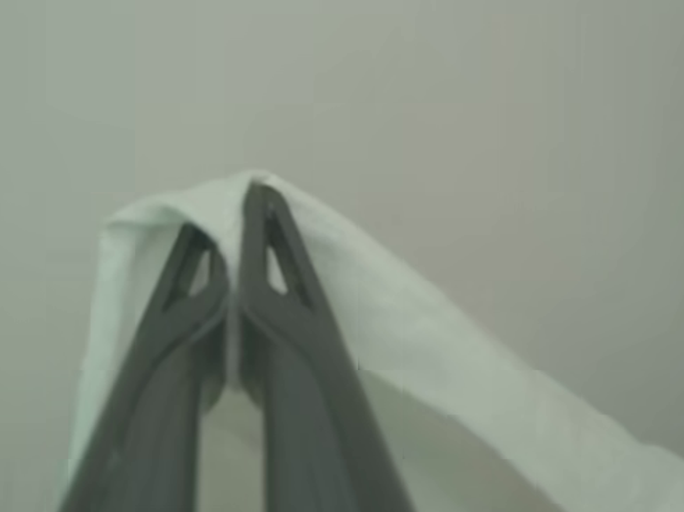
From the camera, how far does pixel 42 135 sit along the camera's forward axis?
1.107 ft

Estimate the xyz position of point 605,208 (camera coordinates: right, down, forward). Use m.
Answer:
(0.192, -0.037, 0.535)

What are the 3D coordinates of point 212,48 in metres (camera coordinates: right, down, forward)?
(-0.073, -0.118, 0.365)

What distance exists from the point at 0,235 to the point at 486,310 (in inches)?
13.21

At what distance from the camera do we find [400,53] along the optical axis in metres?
0.421

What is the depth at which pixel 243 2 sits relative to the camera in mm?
364

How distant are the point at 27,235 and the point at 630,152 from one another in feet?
1.418

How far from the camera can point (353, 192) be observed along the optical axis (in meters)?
0.436

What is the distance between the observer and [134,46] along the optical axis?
34.5 centimetres

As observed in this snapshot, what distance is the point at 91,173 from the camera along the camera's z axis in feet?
1.167

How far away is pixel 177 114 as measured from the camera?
0.368m

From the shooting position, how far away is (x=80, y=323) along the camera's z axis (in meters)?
0.378

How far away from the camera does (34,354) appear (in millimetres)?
371

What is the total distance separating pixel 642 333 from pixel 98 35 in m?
0.477

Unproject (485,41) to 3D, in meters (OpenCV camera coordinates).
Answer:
(0.092, -0.141, 0.446)
